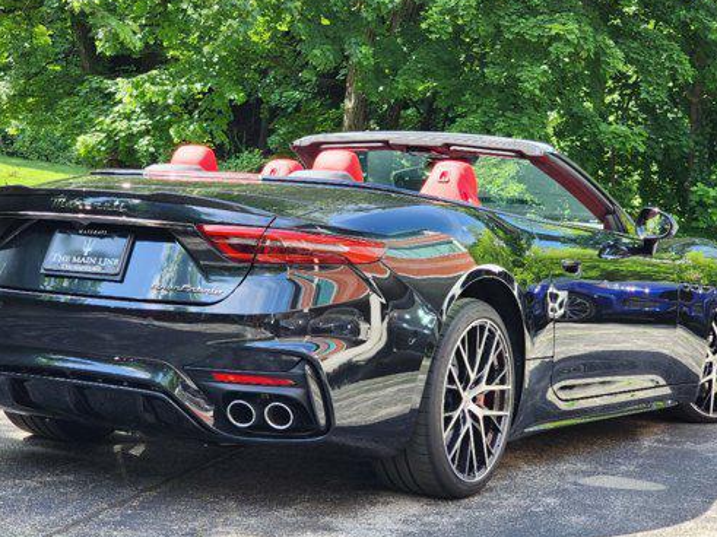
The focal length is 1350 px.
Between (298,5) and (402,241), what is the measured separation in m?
16.3

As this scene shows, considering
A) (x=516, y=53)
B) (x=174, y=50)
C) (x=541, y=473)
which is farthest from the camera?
(x=174, y=50)

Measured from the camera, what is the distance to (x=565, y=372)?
5.57 metres

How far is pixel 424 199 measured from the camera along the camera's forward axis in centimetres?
498

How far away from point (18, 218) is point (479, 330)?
5.59 feet

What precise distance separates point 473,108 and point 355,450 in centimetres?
1723

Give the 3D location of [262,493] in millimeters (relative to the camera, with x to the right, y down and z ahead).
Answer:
(-345, 808, 4829)

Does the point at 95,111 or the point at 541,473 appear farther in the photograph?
the point at 95,111

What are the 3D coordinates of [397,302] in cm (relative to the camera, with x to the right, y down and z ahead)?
(13, 11, 448)

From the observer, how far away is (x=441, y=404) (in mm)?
4671

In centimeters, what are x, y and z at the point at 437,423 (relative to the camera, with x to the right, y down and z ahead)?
(27, 54, 466)

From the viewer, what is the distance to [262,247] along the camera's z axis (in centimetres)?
430

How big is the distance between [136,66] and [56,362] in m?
24.9

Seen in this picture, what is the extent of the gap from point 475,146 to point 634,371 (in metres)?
1.28

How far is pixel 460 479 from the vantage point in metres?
4.85

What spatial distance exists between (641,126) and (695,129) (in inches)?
43.4

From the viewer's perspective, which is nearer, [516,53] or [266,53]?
[516,53]

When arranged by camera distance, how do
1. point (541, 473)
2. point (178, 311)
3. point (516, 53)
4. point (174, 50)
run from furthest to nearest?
point (174, 50)
point (516, 53)
point (541, 473)
point (178, 311)

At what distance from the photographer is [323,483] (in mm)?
5057

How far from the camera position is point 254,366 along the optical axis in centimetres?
426

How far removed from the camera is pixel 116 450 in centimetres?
551

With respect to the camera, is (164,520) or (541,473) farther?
(541,473)

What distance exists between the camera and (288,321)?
14.0ft
